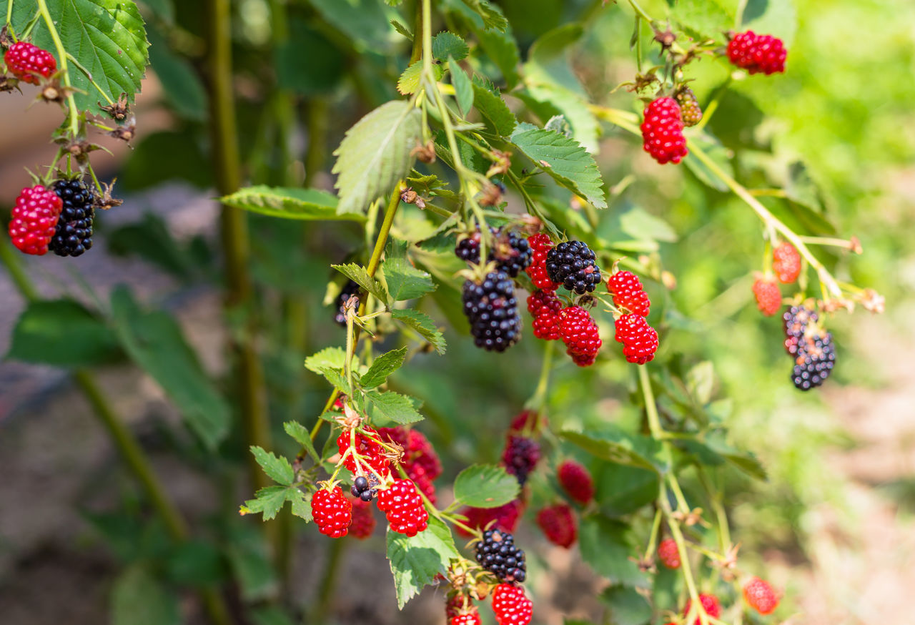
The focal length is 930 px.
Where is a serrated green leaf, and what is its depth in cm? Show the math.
Position in the image: (289, 203)
Opposite edges: (219, 198), (364, 216)
Apparent span = √((364 - 219)² + (216 - 198)²) = 146 px
Physical span ≈ 5.7 cm
Distance from the camera = focal length × physical span / apparent span = 930 × 5.7 / 146 = 36.3 cm
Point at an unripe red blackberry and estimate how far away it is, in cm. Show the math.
Position in the image: (35, 219)
Opposite edges: (26, 252), (42, 186)
Apparent span = √((42 - 26)² + (252 - 186)²) = 68 px
Physical span ≈ 2.1 cm
Distance from the camera = focal length × physical span / apparent span = 930 × 2.1 / 68 = 28.7 cm
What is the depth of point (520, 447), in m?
0.43
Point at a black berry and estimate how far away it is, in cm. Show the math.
Position in the image: (572, 267)
Opposite edges: (550, 249), (597, 284)
Apparent span = √((597 - 550)² + (284 - 249)²) = 59 px
Physical span ≈ 1.9 cm
Distance from the camera = focal length × physical span / apparent span = 930 × 1.9 / 59 = 29.9 cm
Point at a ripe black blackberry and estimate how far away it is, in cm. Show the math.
Position in the image: (492, 311)
Opposite edges: (486, 274), (500, 350)
Apparent span = √((500 - 486)² + (350 - 274)²) = 77 px
Physical span ≈ 2.4 cm
Distance from the camera = focal length × physical span / apparent span = 930 × 2.4 / 77 = 29.0 cm
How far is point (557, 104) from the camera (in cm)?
39.7
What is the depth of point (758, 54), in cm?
36.3
